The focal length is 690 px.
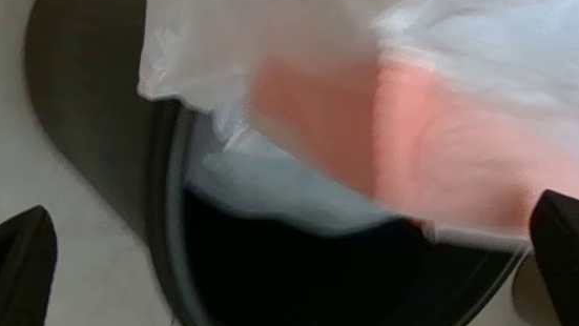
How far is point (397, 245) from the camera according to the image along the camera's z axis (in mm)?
417

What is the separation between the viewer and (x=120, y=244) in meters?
0.551

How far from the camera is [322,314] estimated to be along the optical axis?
15.17 inches

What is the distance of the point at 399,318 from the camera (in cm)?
38.3

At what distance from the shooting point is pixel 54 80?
0.423 meters

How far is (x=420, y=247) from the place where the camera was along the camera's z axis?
1.347 ft

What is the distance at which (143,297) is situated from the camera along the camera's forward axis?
58.0cm

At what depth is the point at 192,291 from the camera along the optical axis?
0.834 ft
